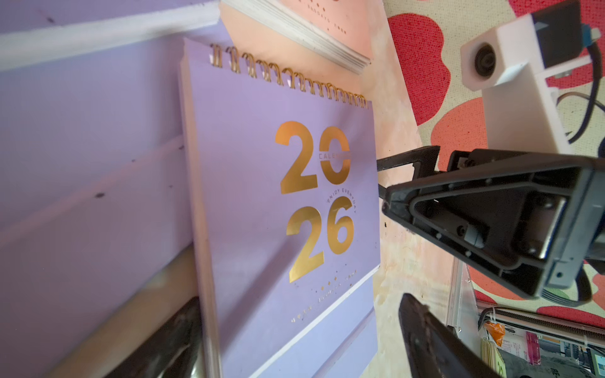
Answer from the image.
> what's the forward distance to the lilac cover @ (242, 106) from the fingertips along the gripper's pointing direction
The lilac cover @ (242, 106) is 38 mm ahead.
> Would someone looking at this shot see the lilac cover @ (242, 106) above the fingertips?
Yes.
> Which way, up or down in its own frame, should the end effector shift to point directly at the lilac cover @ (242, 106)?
Move up.
